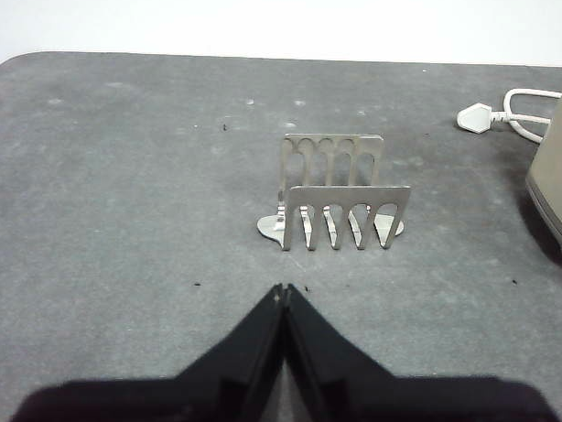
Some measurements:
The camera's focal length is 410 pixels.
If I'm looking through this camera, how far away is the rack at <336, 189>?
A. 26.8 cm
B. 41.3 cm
A
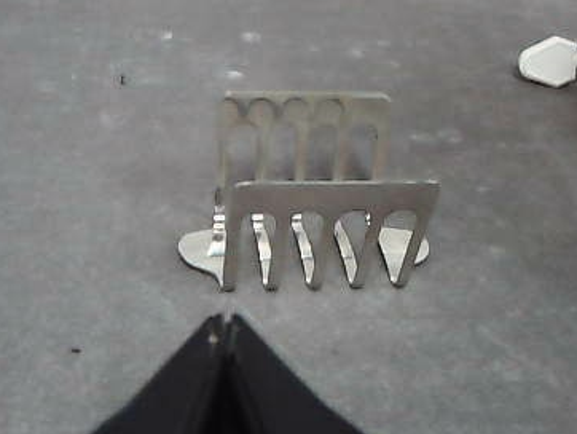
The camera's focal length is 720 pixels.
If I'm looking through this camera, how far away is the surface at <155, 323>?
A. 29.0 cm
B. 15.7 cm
A
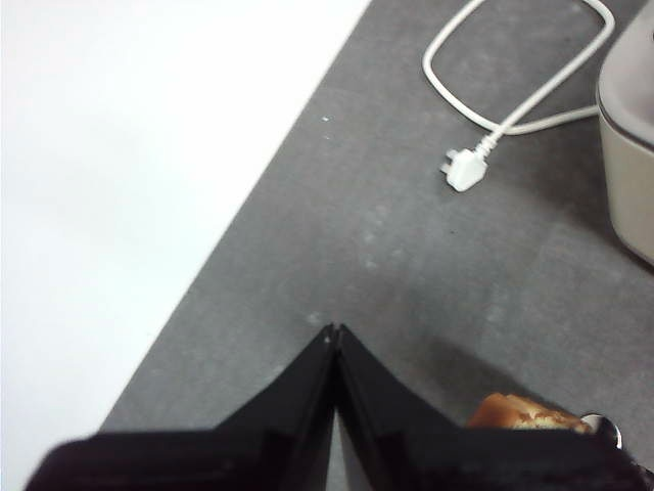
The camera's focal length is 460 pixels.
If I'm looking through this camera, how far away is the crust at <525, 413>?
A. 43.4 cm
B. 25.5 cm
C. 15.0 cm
B
